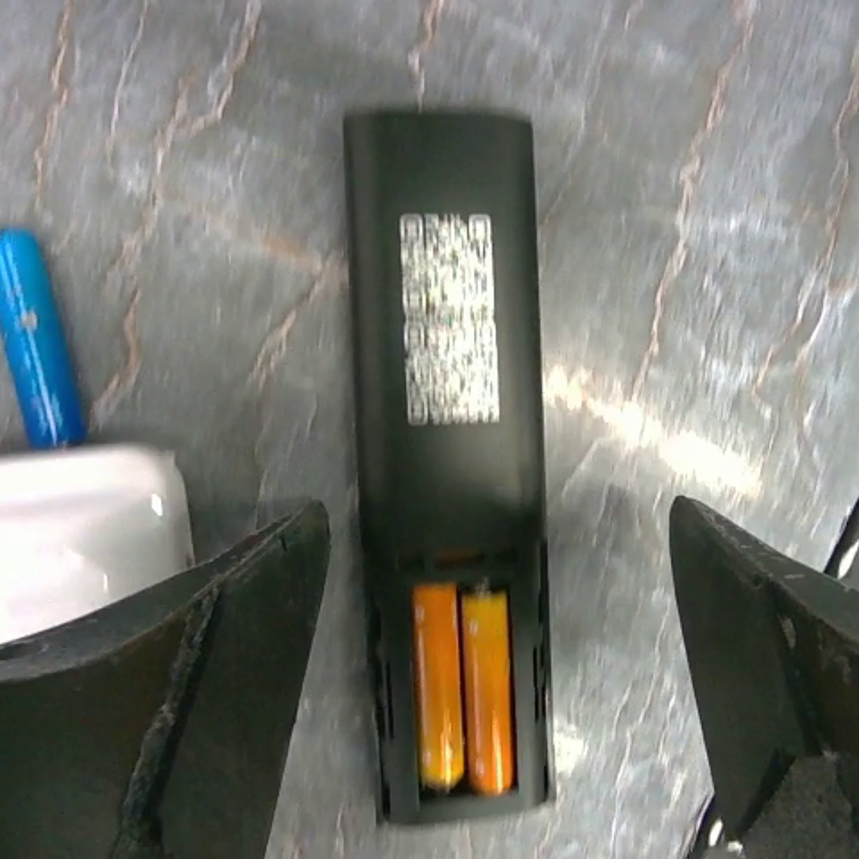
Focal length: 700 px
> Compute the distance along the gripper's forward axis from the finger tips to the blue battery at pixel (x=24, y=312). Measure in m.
about 0.022m
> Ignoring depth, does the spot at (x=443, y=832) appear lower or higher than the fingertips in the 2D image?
lower
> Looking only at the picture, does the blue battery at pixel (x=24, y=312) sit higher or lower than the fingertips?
higher
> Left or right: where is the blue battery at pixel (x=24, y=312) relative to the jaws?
left
